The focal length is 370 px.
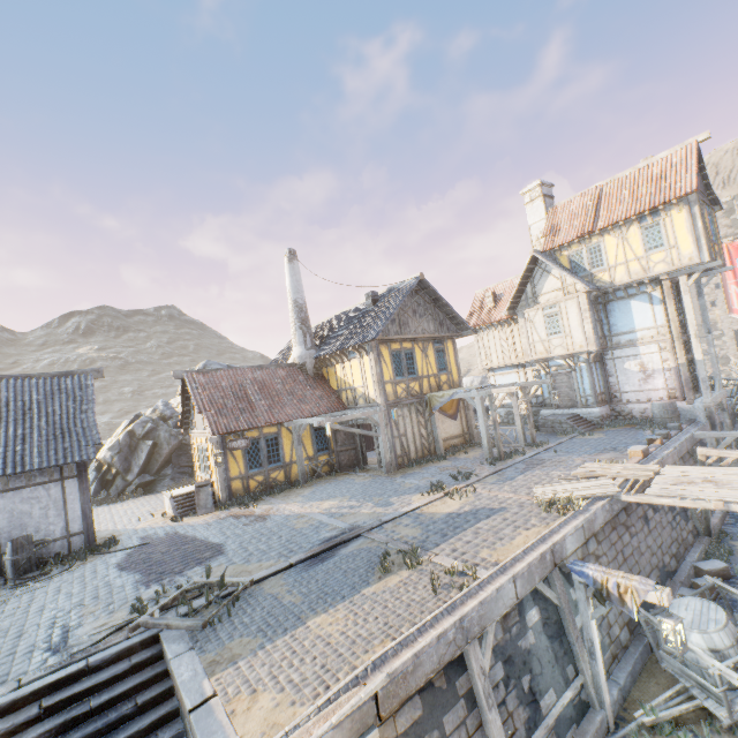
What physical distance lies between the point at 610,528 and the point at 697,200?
1539 cm

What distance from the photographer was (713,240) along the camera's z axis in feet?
55.0

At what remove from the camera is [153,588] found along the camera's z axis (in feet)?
27.8

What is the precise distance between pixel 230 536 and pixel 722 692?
11.3 metres

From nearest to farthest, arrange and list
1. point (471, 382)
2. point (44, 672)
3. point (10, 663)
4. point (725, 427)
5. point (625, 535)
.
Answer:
point (44, 672)
point (10, 663)
point (625, 535)
point (725, 427)
point (471, 382)

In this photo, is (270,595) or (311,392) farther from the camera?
(311,392)

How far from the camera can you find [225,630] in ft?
21.3

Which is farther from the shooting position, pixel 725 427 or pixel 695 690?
pixel 725 427

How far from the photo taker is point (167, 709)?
580 centimetres

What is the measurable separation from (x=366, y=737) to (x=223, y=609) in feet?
13.1

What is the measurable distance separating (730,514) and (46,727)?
20818 millimetres

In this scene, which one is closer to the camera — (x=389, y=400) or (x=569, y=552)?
(x=569, y=552)

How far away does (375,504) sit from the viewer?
12133mm

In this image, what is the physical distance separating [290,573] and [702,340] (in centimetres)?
5299

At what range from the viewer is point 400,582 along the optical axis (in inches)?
281

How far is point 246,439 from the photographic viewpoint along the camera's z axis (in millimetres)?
15125

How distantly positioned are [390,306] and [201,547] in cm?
1205

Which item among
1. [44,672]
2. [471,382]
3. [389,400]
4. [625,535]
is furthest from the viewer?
[471,382]

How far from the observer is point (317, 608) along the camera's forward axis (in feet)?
22.0

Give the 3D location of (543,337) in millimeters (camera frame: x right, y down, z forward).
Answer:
(10031, -1821, 21188)

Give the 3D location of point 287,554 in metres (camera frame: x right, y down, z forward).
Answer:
(-2.04, 4.64, 9.26)

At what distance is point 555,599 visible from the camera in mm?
7336

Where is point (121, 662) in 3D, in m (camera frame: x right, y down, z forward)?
(-4.19, 4.97, 6.25)
